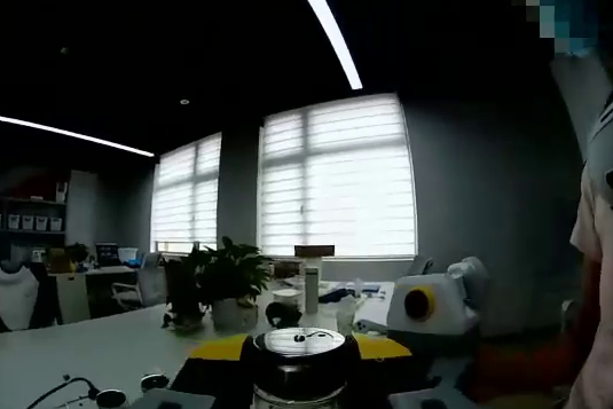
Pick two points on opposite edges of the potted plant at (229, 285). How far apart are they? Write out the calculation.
True span ≈ 24.9 cm
Opposite edges: (198, 276), (258, 294)
Apparent span = √((258 − 198)² + (294 − 276)²) = 63 px
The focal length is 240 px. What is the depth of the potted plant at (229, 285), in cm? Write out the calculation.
Distance = focal length × true span / apparent span = 240 × 24.9 / 63 = 94.9 cm
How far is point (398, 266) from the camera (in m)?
2.112
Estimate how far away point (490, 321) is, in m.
1.626
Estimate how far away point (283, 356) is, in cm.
8.4
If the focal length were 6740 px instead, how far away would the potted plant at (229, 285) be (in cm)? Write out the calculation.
Distance = focal length × true span / apparent span = 6740 × 24.9 / 63 = 2663.9 cm
